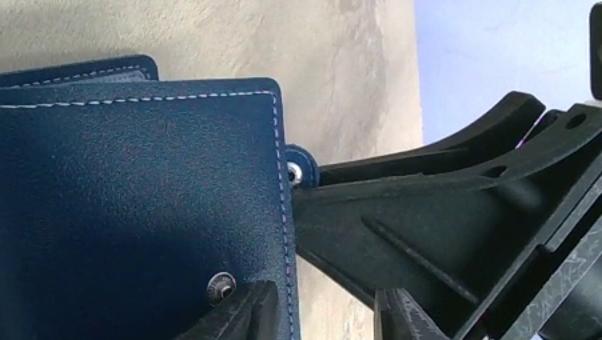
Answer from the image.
How far away from the viewer does point 497,68 sit? A rough figure will do. Tell me briefly.
Depth: 528 mm.
Can you tell me whether point 446,142 or point 31,182 is closer to the camera? Answer in a sentence.
It's point 31,182.
How far is point 433,90 from point 446,142? A rough figure will do. Tell me briefly.
Roughly 332 mm in a straight line.
Determine whether point 110,204 is located at a distance greater than 70 mm from the camera. (yes/no)
Yes.
